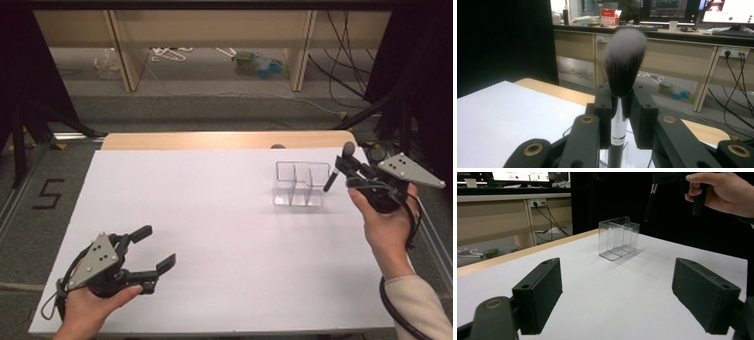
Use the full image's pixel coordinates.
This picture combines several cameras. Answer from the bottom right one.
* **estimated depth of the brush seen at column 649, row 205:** 42 centimetres.
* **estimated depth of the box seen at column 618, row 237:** 42 centimetres.
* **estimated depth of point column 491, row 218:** 133 centimetres.
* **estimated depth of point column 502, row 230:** 143 centimetres.
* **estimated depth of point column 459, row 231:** 122 centimetres.
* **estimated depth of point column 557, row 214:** 176 centimetres.
